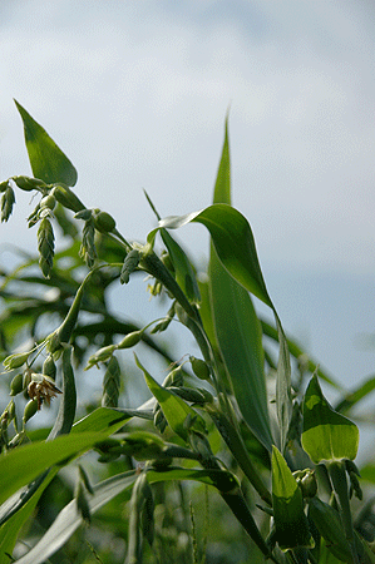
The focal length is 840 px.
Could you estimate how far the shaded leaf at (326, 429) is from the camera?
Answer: 13 inches
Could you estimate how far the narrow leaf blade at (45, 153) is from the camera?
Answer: 15 inches
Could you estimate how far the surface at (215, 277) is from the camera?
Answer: 16 inches
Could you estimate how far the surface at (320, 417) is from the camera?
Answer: 13 inches
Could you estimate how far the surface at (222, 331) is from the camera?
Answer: 16 inches
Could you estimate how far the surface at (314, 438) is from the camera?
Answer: 13 inches
